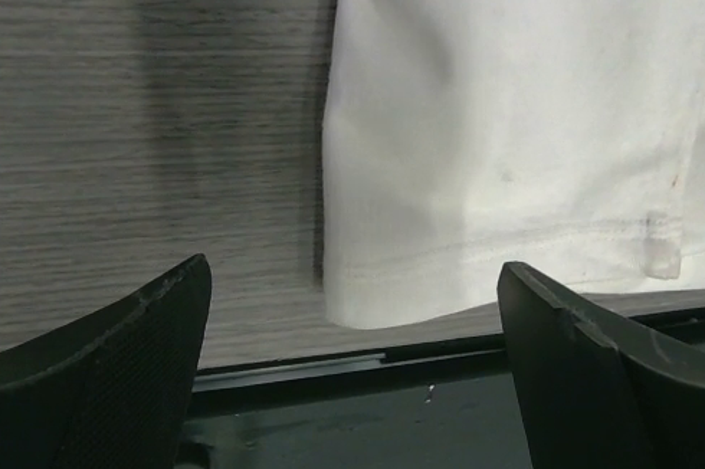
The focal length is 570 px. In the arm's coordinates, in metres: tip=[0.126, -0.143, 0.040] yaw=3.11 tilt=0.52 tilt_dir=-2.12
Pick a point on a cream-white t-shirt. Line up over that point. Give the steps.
Cream-white t-shirt: at (581, 51)
Where the gripper would land: (342, 240)
Gap right in the picture ≈ 0.072 m
Gap up in the picture ≈ 0.050 m
Picture right, in the arm's axes = (cos(yaw), sin(yaw)) = (cos(3.11), sin(3.11)) = (-1.000, 0.032)
Picture up, in the arm's axes = (-sin(yaw), cos(yaw)) = (-0.032, -1.000)
Move = gap right * picture right + gap up * picture up = 0.072 * (-1.000, 0.032) + 0.050 * (-0.032, -1.000) = (-0.074, -0.048) m
Target = tip + move = (0.126, -0.143) + (-0.074, -0.048) = (0.052, -0.191) m
Length of the move = sqrt((-0.074)^2 + (-0.048)^2) = 0.088 m
Lined up before moving (within 0.02 m)? 0.088 >= 0.02, so no
